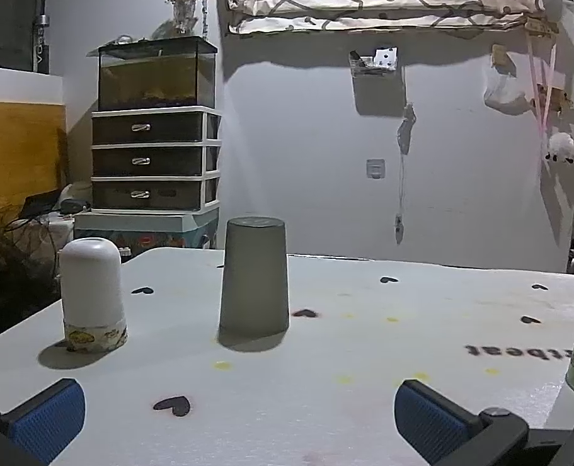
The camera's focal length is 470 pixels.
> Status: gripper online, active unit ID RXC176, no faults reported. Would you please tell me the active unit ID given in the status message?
RXC176
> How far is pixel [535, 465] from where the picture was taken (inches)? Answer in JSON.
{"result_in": 3.2}
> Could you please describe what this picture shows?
A white rounded container and a grey tapered cup-like object stand on a white surface printed with dark hearts, with a drawer unit and a pale wall behind them.
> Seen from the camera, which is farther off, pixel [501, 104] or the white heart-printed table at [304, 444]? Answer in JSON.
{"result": "pixel [501, 104]"}
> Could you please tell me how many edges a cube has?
A cube has 12 edges.
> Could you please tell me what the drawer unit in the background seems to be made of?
Plastic
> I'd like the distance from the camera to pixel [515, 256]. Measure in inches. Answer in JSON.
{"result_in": 51.0}
